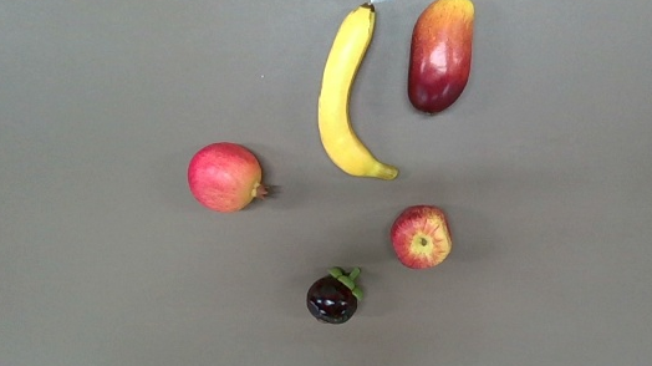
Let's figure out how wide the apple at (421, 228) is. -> about 66 mm
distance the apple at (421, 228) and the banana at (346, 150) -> about 119 mm
